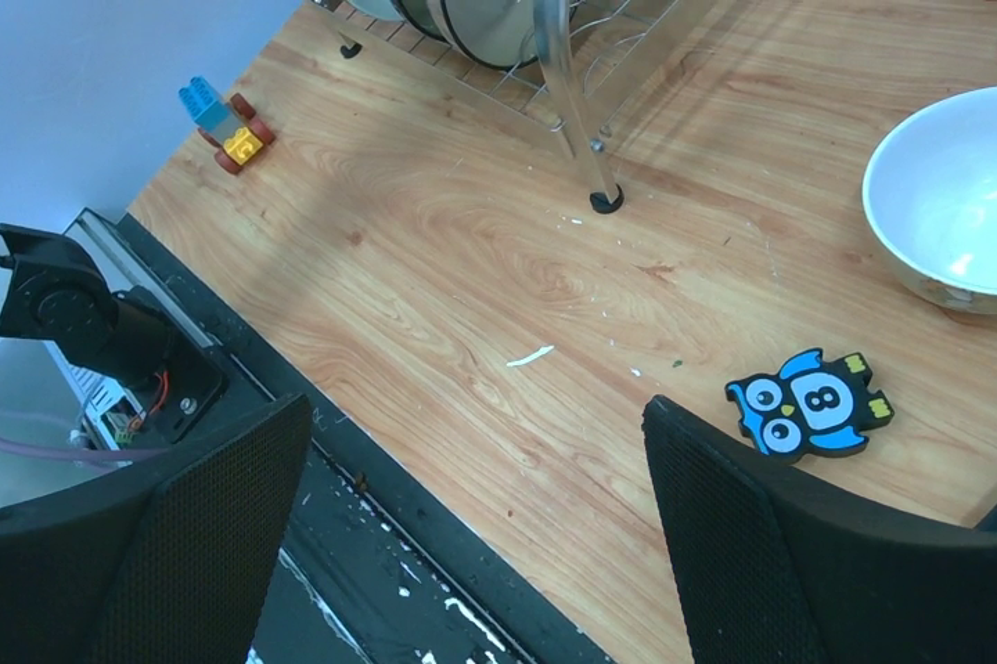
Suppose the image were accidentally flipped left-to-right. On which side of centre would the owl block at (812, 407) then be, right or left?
left
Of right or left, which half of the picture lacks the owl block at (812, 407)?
left
